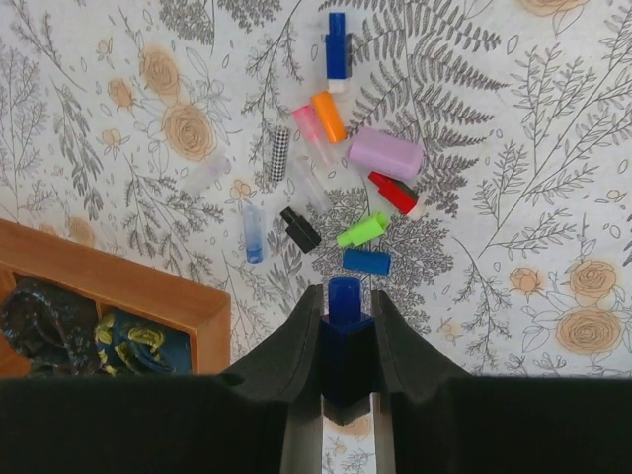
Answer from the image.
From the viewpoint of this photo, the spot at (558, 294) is 10.2 inches away.
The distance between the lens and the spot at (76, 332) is 13.5 inches.
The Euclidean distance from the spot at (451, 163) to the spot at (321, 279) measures 5.2 inches.
